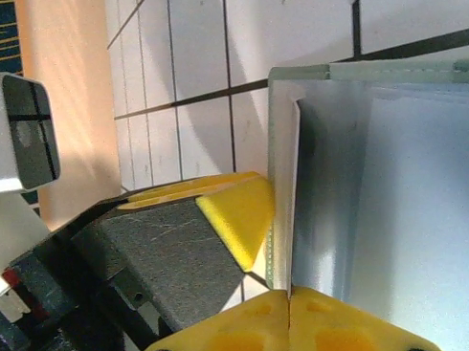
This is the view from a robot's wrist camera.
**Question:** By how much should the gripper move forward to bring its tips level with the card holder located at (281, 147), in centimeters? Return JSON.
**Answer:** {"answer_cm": 8.0}

